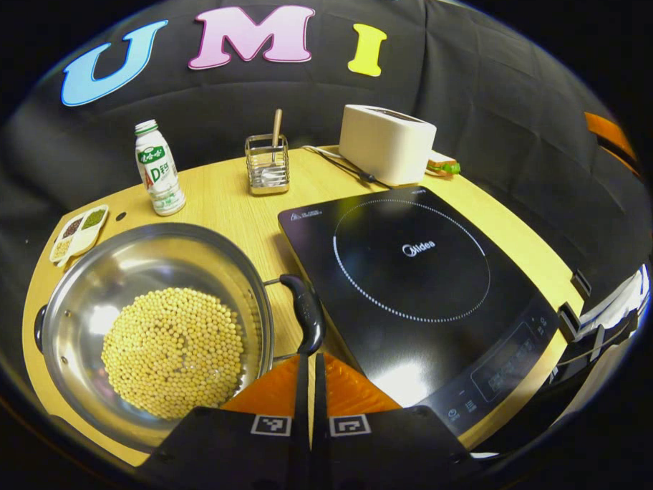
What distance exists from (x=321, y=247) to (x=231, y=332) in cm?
13.9

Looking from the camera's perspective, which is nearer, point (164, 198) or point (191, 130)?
point (164, 198)

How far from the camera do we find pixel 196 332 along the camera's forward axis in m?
0.20

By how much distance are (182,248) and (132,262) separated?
8.2 cm

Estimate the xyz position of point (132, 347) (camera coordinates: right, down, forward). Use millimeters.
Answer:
(-217, 130, 162)

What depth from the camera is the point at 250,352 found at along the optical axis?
0.19 m

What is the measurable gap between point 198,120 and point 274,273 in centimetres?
56.3

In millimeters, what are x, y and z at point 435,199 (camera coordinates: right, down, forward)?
(174, -82, 329)

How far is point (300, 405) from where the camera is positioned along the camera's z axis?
0.08 m

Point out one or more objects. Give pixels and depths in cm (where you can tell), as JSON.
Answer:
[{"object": "black induction cooktop", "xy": [412, 276], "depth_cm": 21.9}, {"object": "milk bottle", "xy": [160, 168], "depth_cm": 28.3}, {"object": "steel pot", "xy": [89, 290]}, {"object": "small seasoning tray", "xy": [79, 233]}, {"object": "white toaster", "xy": [387, 143], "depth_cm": 37.6}, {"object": "wire utensil holder", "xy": [267, 163]}]

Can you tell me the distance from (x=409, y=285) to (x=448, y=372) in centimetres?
10.3

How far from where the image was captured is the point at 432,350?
0.533ft

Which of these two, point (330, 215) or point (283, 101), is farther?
point (283, 101)

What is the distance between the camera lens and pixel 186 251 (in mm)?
232

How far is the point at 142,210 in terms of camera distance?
14.10 inches

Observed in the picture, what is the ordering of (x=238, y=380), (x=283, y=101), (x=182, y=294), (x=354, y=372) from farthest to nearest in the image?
1. (x=283, y=101)
2. (x=182, y=294)
3. (x=238, y=380)
4. (x=354, y=372)

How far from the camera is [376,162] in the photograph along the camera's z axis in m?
0.42

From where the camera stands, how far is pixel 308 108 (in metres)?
0.62
